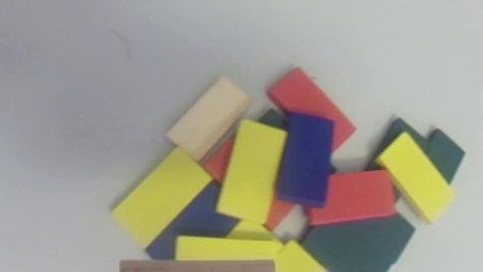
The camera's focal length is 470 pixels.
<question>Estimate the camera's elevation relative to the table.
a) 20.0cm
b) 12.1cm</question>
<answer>a) 20.0cm</answer>
